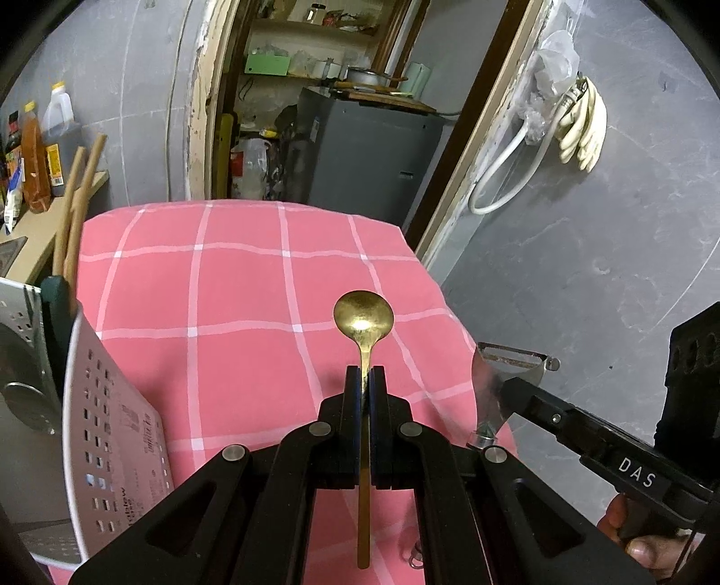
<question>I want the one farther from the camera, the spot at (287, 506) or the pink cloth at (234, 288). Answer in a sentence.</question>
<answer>Given the spot at (287, 506) and the pink cloth at (234, 288), the farther one from the lens is the pink cloth at (234, 288).</answer>
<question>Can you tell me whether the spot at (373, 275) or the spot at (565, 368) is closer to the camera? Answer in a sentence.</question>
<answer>Of the spot at (373, 275) and the spot at (565, 368), the one in front from the camera's view is the spot at (373, 275).</answer>
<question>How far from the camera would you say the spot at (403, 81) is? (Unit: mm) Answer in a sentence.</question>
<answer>The distance between the camera and the spot at (403, 81) comes out to 1002 mm.</answer>
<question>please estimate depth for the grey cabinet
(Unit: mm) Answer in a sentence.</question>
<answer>The grey cabinet sits 920 mm from the camera.</answer>
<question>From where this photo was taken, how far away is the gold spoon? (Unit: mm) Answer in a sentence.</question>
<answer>The camera is separated from the gold spoon by 126 mm.</answer>
